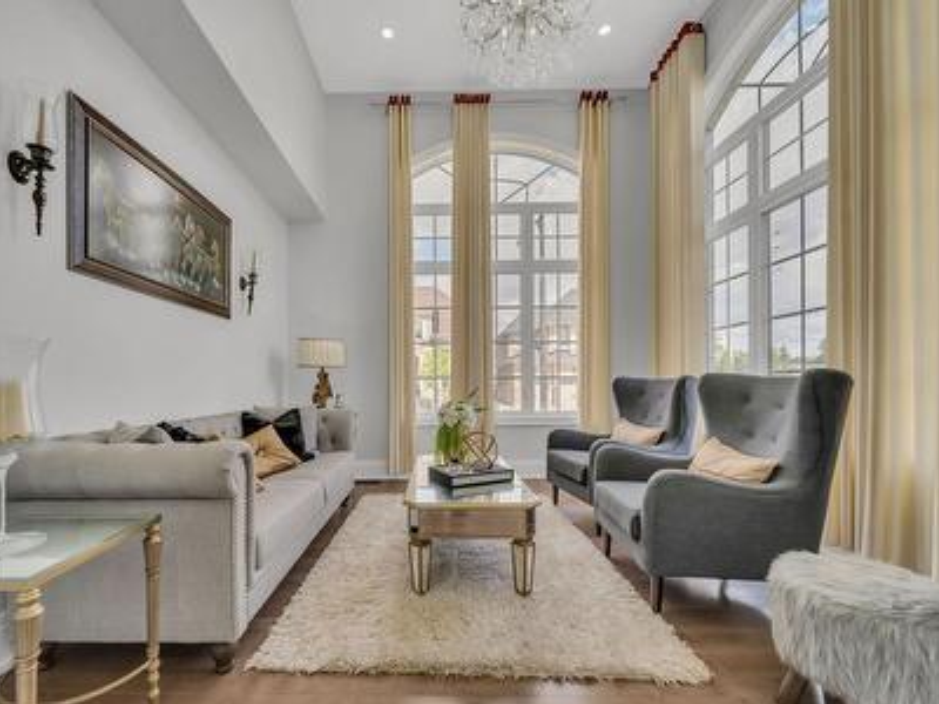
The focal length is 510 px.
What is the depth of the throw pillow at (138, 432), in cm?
212.5
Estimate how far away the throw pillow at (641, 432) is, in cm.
360.4
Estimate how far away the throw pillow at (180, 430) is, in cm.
249.7
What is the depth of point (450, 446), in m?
2.80
